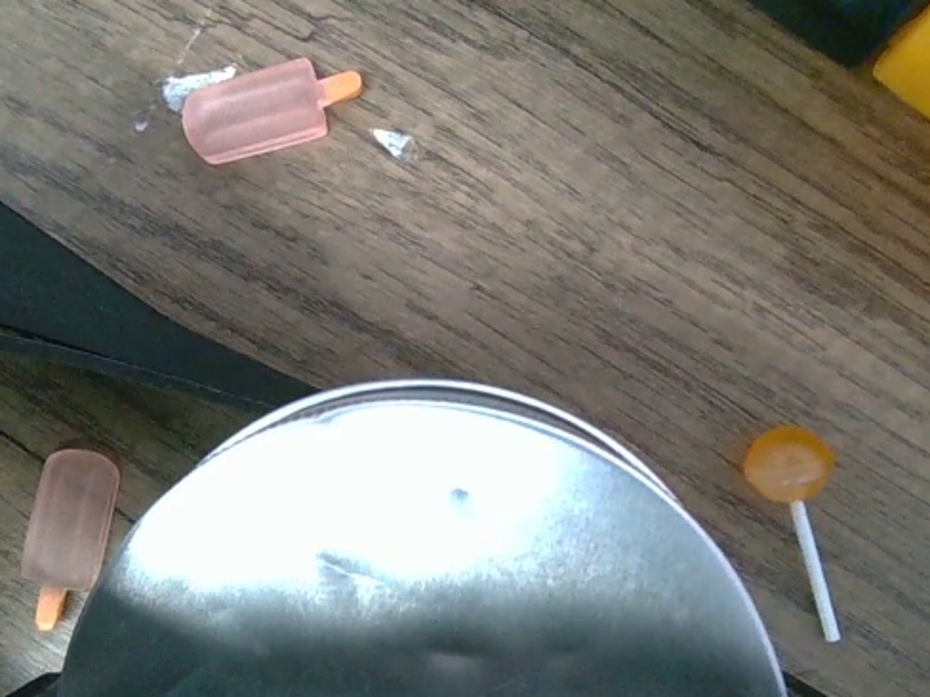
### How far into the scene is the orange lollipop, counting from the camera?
about 0.134m

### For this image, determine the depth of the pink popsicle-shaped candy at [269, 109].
about 0.144m

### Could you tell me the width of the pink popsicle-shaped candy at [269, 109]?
about 0.015m

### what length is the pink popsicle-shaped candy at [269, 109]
about 0.036m

